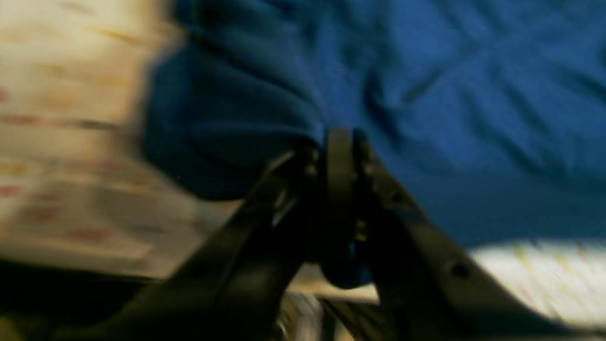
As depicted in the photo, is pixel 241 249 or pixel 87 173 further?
pixel 87 173

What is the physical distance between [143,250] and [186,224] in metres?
0.025

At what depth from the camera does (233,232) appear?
0.074 metres

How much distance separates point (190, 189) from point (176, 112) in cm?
4.5

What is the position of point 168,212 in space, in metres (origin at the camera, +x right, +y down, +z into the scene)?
(-0.079, 0.025, 0.195)

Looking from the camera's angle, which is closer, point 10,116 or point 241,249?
point 241,249

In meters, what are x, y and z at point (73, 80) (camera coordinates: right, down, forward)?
(-0.134, -0.053, 0.197)

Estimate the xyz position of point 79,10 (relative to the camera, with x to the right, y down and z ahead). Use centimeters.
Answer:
(-13.4, -9.7, 20.1)

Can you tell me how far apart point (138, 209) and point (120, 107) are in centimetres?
6.3

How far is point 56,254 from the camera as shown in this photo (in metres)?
0.170

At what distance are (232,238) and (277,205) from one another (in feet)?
0.051

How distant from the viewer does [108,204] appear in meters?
0.189

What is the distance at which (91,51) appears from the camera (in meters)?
0.201

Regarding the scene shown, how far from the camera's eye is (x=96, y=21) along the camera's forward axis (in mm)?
203

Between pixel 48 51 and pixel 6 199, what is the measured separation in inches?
3.38

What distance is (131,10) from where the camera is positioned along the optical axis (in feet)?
0.687

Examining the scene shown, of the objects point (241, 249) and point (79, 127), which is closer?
point (241, 249)

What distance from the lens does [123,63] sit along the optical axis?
0.671ft

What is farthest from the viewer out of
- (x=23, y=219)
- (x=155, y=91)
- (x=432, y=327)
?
(x=155, y=91)

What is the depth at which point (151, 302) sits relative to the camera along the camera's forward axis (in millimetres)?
59

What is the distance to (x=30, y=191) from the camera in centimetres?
18.1

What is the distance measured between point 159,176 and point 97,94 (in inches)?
2.43

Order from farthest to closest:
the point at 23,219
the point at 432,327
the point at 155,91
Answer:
the point at 155,91
the point at 23,219
the point at 432,327
